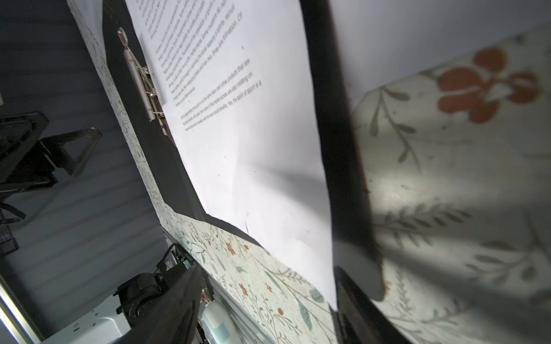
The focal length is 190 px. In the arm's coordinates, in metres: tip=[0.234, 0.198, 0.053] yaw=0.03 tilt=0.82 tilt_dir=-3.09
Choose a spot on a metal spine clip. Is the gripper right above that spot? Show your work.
Metal spine clip: pixel (140, 73)
Going straight down, the gripper lands at: (313, 231)
Error right in the picture ≈ -0.232 m
Error up in the picture ≈ 0.074 m
Picture right, in the arm's axes = (cos(yaw), sin(yaw)) = (cos(0.03), sin(0.03)) = (1.000, 0.030)
Picture up, in the arm's axes = (-sin(yaw), cos(yaw)) = (-0.030, 1.000)
Move = error right * picture right + error up * picture up = -0.232 * (1.000, 0.030) + 0.074 * (-0.030, 1.000) = (-0.234, 0.067) m
Goal = tip + move = (0.234, 0.198) + (-0.234, 0.067) = (0.000, 0.265) m
Length of the move = sqrt((-0.234)^2 + 0.067^2) = 0.243 m
Lined up (within 0.02 m)? 0.243 >= 0.02, so no
